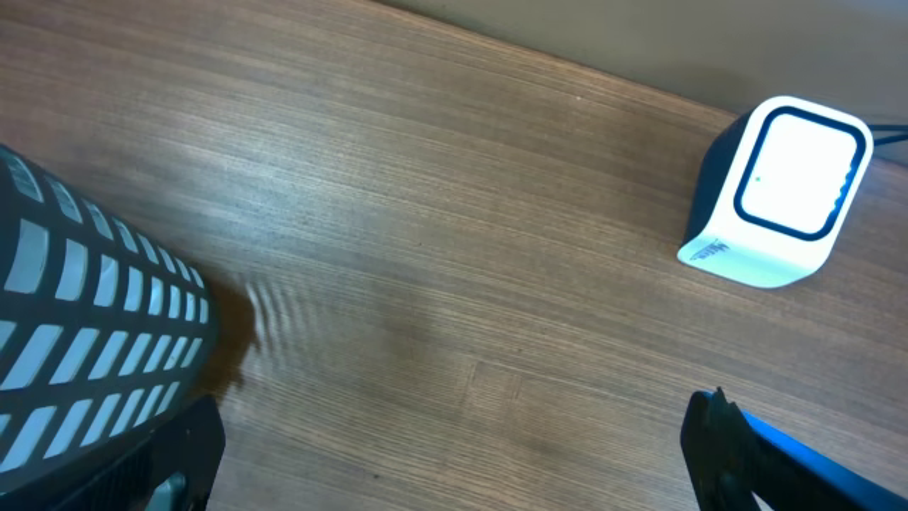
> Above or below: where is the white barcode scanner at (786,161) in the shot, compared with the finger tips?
Above
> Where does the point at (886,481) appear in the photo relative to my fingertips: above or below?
Below
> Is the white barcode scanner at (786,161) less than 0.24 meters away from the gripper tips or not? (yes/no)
No
